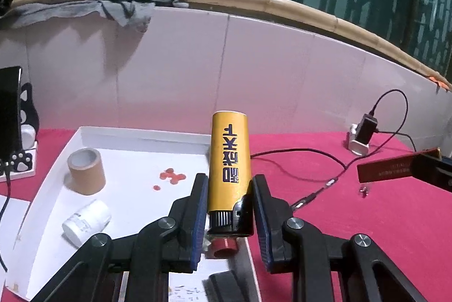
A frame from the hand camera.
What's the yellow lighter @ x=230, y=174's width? Around 0.023 m.
